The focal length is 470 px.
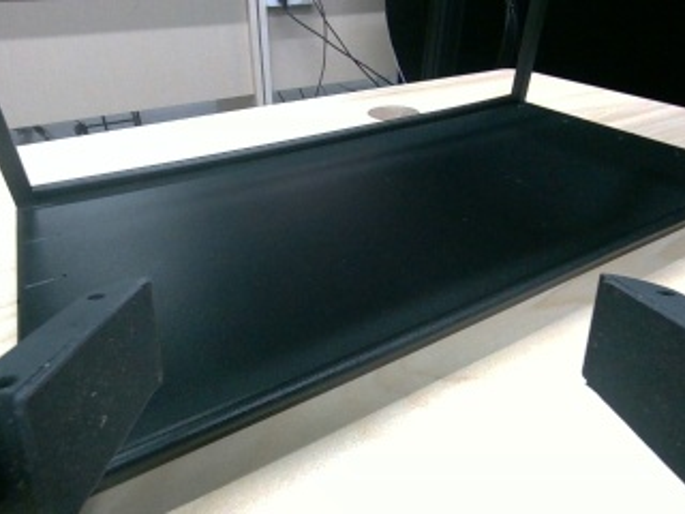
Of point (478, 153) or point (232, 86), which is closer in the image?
point (478, 153)

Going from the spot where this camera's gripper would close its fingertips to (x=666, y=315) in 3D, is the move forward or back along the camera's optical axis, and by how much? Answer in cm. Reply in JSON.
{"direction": "back", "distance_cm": 6.1}

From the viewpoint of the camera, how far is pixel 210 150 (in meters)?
0.254

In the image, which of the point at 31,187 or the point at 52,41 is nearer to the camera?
the point at 31,187

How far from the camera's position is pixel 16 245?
0.156 metres

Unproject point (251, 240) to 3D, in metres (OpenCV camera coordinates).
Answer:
(-0.032, -0.006, 0.163)

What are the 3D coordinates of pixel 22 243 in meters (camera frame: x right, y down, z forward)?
(-0.110, -0.005, 0.157)

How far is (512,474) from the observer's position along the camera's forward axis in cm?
9.8

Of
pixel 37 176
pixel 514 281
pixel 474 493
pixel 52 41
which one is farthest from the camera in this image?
pixel 52 41

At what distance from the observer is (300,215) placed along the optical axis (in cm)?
17.8

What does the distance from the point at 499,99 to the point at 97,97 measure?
1.008 metres

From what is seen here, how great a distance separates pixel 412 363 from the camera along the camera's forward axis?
0.409 ft

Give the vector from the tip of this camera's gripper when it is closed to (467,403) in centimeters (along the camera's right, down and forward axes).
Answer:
(2.3, 2.8, 0.0)

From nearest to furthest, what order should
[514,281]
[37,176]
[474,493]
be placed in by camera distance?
1. [474,493]
2. [514,281]
3. [37,176]

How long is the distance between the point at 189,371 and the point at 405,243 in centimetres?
8.4

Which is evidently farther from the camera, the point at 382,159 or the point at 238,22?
the point at 238,22

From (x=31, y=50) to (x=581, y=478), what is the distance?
1.169m

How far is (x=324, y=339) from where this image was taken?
123 mm

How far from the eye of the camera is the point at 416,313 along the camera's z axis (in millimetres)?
132

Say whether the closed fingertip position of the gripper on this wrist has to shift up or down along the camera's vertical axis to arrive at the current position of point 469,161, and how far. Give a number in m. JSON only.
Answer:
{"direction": "up", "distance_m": 0.053}

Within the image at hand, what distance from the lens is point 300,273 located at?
147mm

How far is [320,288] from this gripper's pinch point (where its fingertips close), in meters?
0.031

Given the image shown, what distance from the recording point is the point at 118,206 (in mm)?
181

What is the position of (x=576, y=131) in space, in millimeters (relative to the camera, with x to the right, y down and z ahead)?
(133, -71, 266)

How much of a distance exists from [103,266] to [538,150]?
0.207 metres

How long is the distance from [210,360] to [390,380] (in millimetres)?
46

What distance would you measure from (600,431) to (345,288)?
74 millimetres
